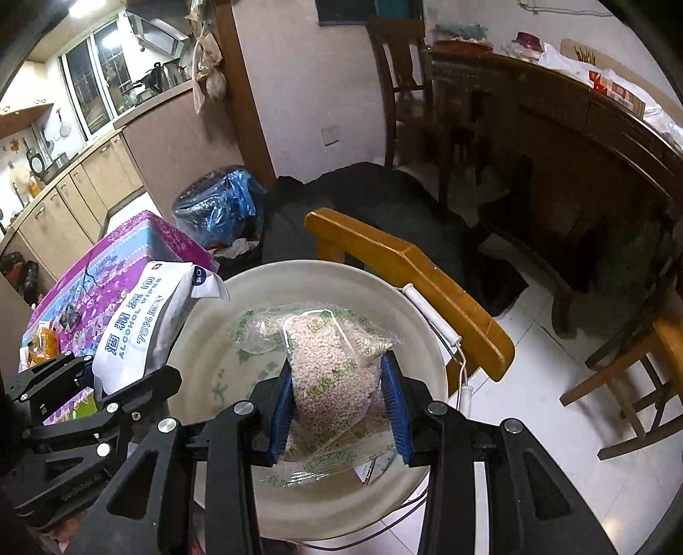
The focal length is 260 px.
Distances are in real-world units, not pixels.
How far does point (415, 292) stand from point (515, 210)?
911 mm

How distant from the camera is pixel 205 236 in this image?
882mm

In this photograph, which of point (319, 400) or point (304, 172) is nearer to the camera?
point (319, 400)

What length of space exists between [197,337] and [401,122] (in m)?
1.434

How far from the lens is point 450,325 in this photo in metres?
0.212

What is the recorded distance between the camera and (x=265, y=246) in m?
0.923

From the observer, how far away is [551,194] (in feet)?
2.067

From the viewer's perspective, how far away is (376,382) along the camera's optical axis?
103 mm

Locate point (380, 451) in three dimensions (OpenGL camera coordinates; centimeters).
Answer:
(1.9, -7.6, -10.6)

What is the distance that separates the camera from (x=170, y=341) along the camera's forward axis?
0.127 m

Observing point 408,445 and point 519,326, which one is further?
point 519,326

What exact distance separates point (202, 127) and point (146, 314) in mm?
1280

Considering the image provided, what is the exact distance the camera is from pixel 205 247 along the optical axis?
35.97 inches

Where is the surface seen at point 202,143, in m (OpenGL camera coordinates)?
(-0.676, 0.727, -1.005)

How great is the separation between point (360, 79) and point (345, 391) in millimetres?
1367

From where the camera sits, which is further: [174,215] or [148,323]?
[174,215]

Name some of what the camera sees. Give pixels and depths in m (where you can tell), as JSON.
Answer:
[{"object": "wipes pack", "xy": [144, 324], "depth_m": 0.115}, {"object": "blue bag", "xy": [217, 209], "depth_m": 0.863}, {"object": "basin", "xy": [213, 341], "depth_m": 0.251}, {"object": "dark wooden table", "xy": [555, 127]}]

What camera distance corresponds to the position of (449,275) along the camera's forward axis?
0.731 meters
